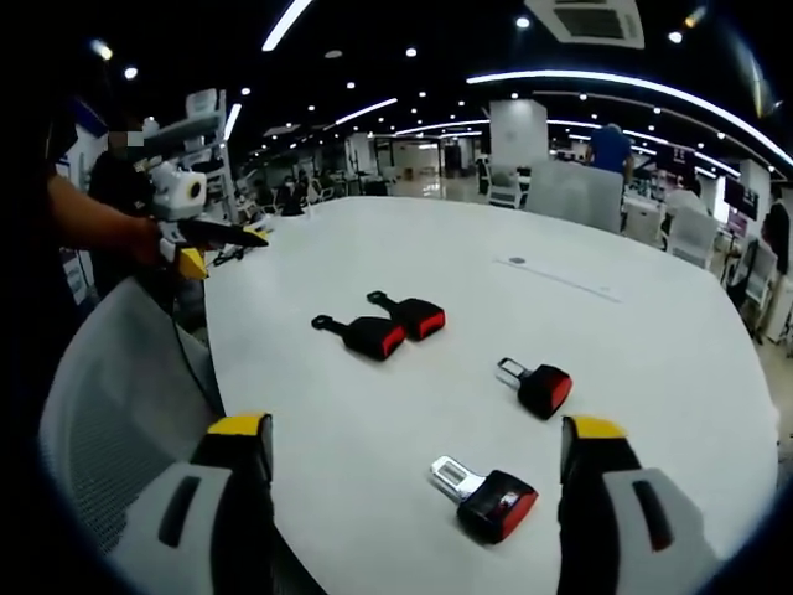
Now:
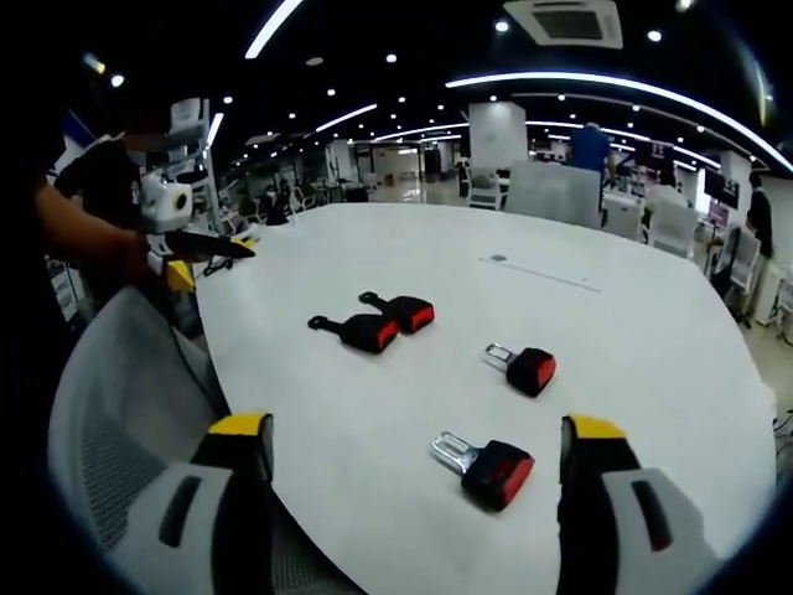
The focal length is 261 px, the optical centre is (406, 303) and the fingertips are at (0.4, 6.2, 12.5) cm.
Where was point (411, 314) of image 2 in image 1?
[420, 320]
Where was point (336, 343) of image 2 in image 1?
[339, 347]
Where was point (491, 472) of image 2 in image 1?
[490, 505]
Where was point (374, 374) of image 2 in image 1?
[377, 383]
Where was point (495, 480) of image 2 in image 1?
[494, 514]
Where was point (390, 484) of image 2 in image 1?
[384, 507]
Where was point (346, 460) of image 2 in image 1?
[340, 477]
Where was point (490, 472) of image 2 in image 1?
[489, 505]
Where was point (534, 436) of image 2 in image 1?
[541, 464]
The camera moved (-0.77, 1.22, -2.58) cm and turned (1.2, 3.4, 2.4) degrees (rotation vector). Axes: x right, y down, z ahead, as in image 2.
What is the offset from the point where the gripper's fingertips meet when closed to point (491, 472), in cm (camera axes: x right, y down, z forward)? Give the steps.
Same point in image 1: (490, 505)
Lens distortion: too large to triangulate
Estimated depth ≈ 15.9 cm
Right of the camera ≈ 6.4 cm
Down from the camera ≈ 12.7 cm
Offset = (right, down, depth) - fingertips = (6.4, 12.7, 15.9) - (0.4, 6.2, 12.5) = (6.0, 6.5, 3.4) cm
If I closed now, would that point be between the fingertips? no
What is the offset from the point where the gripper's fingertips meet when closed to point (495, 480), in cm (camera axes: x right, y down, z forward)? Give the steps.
Same point in image 1: (494, 514)
Lens distortion: too large to triangulate
Estimated depth ≈ 15.2 cm
Right of the camera ≈ 6.5 cm
Down from the camera ≈ 13.0 cm
Offset = (right, down, depth) - fingertips = (6.5, 13.0, 15.2) - (0.4, 6.2, 12.5) = (6.1, 6.8, 2.7) cm
If I closed now, would that point be between the fingertips? no
